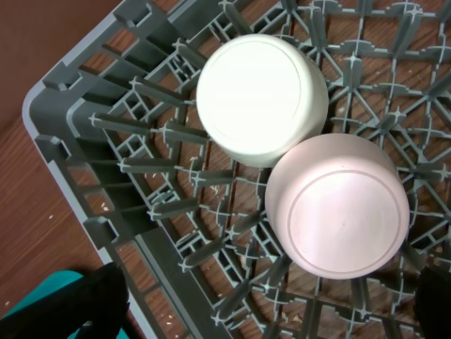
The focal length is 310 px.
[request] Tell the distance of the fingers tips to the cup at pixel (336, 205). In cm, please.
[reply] Approx. 13.1 centimetres.
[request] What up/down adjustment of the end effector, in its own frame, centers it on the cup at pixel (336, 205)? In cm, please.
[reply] Down 4.3 centimetres.
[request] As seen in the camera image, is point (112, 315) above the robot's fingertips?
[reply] No.
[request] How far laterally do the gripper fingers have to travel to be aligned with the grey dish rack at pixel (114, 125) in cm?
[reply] Left 15.4 centimetres.
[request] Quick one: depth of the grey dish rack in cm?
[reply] Approx. 29.6 centimetres.
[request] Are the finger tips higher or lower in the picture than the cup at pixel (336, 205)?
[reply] Lower.
